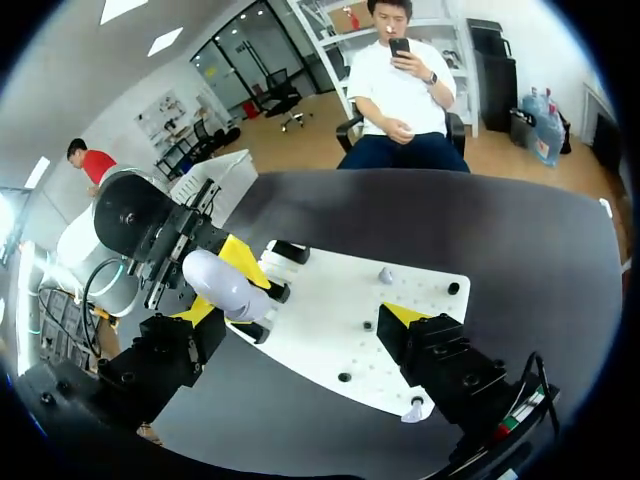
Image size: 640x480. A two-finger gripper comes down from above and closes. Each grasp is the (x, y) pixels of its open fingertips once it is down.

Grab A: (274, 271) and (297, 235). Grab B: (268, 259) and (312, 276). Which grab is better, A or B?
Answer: A

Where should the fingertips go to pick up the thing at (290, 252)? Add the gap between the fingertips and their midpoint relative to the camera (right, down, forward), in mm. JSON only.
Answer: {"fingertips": [[287, 268], [301, 243]], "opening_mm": 42, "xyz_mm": [-19, 32, 301]}

